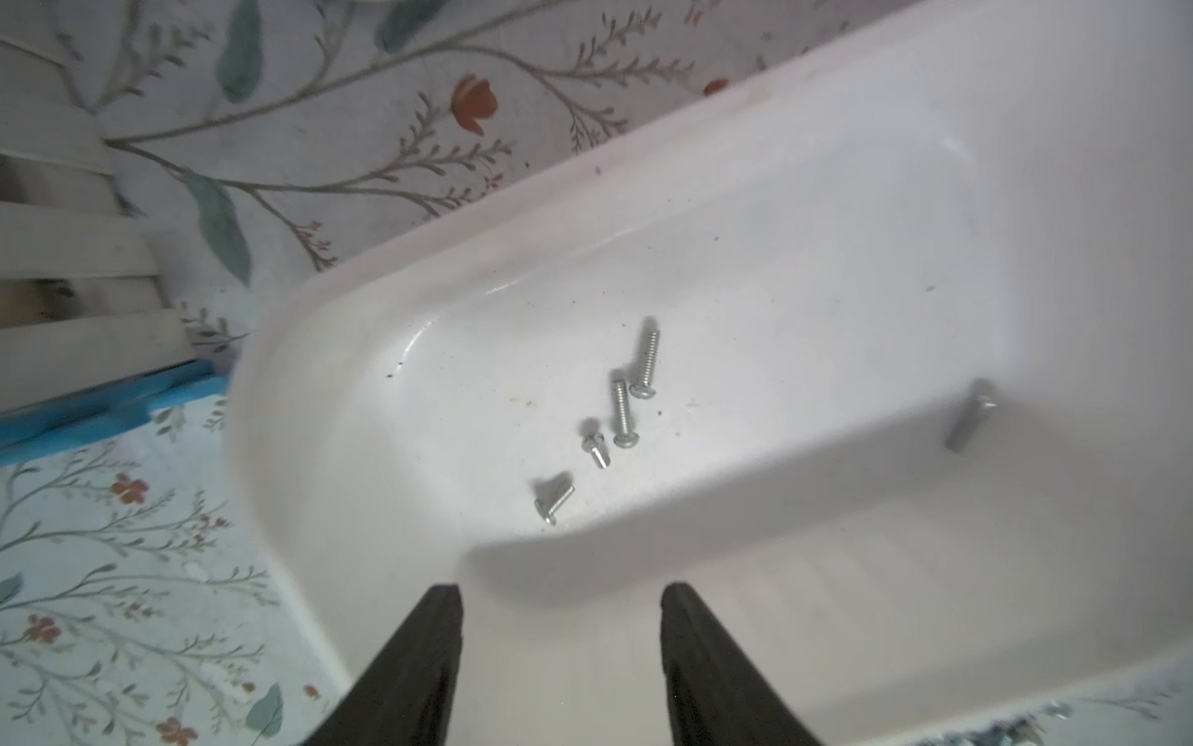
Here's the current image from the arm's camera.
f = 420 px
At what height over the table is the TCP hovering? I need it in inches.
2.7
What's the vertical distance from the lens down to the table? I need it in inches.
5.8
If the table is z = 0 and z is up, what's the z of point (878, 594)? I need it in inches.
0.7
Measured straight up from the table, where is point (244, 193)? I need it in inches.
0.0
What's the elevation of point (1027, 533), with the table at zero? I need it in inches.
0.6
